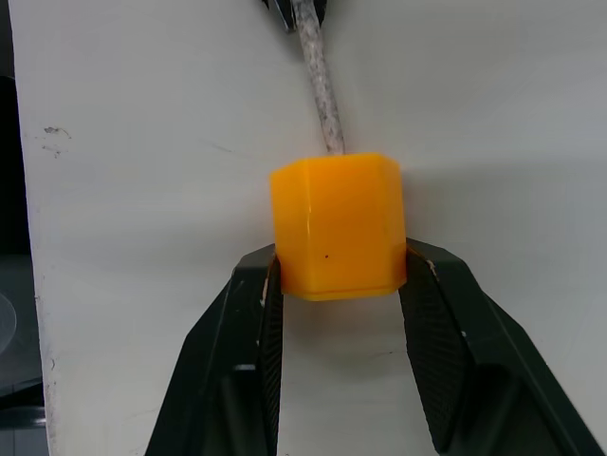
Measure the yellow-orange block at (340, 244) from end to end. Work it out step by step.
Actual size ≈ 3.0 cm
Edges: (333, 156), (345, 298)
Size in the image = sqrt((345 - 333)^2 + (298 - 156)^2) = 143 px
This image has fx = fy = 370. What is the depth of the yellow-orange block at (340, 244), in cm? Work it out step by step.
Distance from the camera = focal length * actual size / size in the image = 370 * 3.0 / 143 = 7.8 cm
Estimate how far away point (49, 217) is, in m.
0.107
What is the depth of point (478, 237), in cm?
10.1
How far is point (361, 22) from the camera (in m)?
0.104
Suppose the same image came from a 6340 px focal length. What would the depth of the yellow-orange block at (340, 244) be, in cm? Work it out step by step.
Distance from the camera = focal length * actual size / size in the image = 6340 * 3.0 / 143 = 133.0 cm
